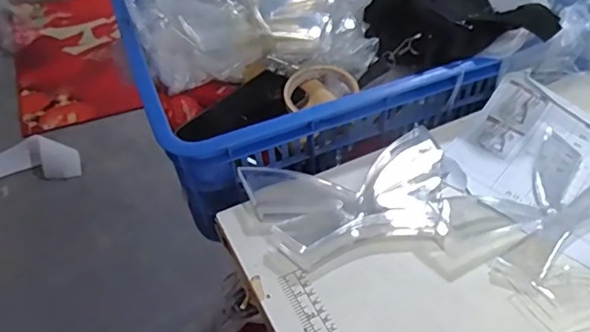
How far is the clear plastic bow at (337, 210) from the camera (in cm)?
55.0
